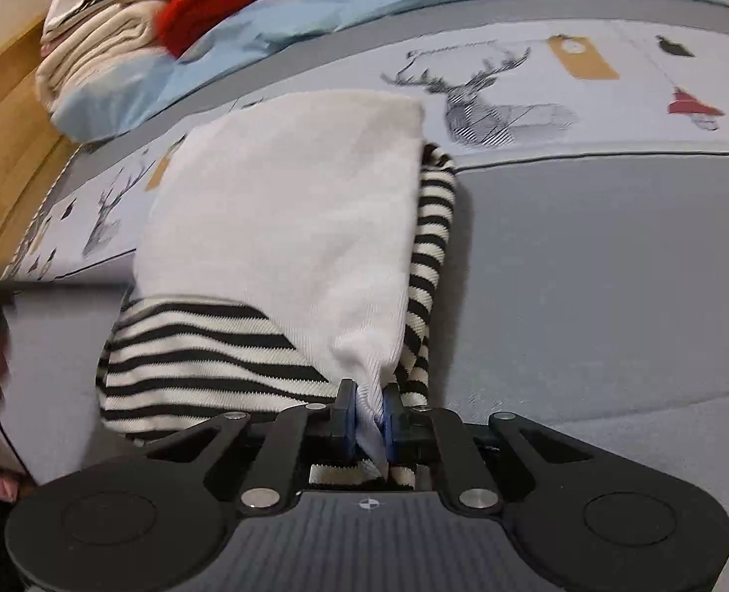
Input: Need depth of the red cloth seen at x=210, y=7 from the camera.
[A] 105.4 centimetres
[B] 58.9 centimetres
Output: [B]
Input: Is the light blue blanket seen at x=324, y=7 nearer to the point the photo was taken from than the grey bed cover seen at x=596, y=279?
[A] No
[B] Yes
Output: [A]
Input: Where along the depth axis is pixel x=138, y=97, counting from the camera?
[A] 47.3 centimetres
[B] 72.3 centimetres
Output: [B]
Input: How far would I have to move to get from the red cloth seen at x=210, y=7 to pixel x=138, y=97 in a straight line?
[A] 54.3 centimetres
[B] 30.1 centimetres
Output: [B]
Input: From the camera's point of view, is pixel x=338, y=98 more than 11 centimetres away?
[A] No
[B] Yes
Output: [B]
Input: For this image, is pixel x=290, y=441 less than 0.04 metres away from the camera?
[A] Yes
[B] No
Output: [B]
